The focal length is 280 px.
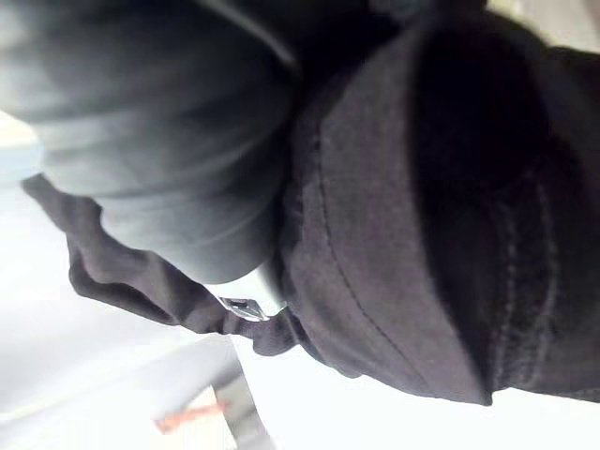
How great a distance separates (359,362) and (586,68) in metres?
0.099

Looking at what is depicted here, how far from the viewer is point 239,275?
2.95 inches

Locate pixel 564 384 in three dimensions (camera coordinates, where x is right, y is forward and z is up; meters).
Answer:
(0.064, 0.066, -0.035)

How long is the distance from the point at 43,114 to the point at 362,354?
8.9cm

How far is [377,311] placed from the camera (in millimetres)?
66

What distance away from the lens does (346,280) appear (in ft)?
0.218

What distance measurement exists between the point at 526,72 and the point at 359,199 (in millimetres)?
42

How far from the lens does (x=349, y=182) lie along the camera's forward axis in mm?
61

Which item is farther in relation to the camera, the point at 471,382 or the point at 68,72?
the point at 471,382

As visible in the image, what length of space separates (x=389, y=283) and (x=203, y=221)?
1.72 inches

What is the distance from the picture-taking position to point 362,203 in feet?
0.201

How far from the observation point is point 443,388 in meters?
0.069

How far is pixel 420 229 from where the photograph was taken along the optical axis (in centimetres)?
5.5

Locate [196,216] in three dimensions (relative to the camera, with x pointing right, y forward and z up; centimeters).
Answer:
(-2.2, 6.3, 0.4)

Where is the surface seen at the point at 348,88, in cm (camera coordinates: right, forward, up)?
(1.1, 5.6, 2.9)

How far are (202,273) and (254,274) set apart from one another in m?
0.014

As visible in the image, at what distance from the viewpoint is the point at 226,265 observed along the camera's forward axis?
0.073 m

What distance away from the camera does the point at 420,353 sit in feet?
0.215
